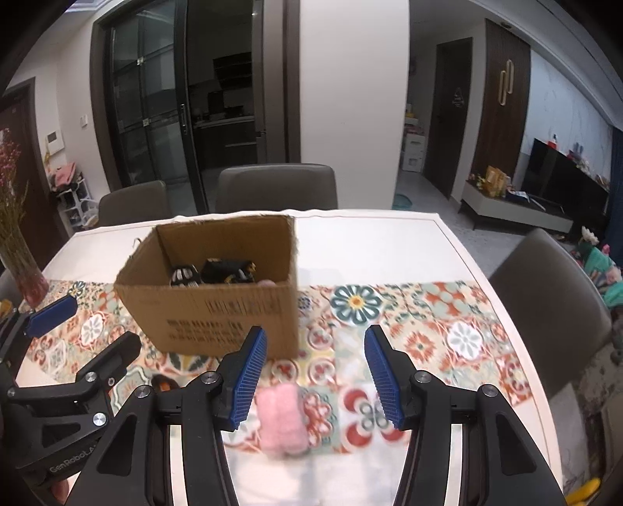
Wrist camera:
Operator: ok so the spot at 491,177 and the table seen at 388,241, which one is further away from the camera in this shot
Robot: The spot at 491,177
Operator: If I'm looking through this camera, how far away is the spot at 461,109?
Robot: 1.93 m
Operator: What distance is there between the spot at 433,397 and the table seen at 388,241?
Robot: 0.52 m
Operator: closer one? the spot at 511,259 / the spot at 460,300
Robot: The spot at 460,300
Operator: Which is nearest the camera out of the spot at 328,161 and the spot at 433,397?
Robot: The spot at 433,397
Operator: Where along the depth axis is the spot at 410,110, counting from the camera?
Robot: 2.98 m
